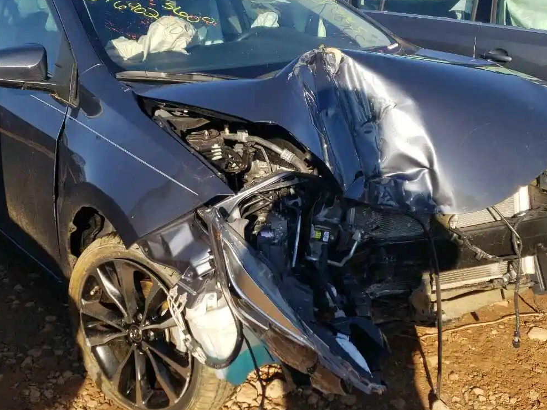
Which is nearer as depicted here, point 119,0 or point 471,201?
point 471,201

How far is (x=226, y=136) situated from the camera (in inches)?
95.3

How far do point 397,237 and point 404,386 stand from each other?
2.52 feet

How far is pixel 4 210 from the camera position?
3243mm

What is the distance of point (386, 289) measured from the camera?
2.47 meters

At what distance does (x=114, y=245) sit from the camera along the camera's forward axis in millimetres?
2494

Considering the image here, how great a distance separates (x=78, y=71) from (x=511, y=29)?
121 inches

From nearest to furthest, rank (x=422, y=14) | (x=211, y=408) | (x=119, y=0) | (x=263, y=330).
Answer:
1. (x=263, y=330)
2. (x=211, y=408)
3. (x=119, y=0)
4. (x=422, y=14)

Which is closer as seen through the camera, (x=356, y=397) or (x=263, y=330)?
(x=263, y=330)

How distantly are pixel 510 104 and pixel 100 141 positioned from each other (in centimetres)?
151

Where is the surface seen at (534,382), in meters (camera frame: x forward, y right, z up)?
(2.89, 1.12, -0.76)

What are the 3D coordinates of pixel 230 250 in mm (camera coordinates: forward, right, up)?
(2096, -137, -143)

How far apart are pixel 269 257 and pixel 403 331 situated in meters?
1.20

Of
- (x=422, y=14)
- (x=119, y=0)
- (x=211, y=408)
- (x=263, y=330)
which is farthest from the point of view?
(x=422, y=14)

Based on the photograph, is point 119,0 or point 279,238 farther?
point 119,0

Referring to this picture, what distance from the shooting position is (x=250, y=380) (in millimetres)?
2893

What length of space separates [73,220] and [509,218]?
1.76 m

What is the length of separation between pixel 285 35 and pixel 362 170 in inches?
51.5

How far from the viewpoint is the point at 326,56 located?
89.5 inches

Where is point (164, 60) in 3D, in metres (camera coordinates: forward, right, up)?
(2.75, -0.47, 0.62)

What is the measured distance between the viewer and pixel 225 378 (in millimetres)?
2339

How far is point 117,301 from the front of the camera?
8.54 feet

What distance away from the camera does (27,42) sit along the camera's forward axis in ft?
9.82
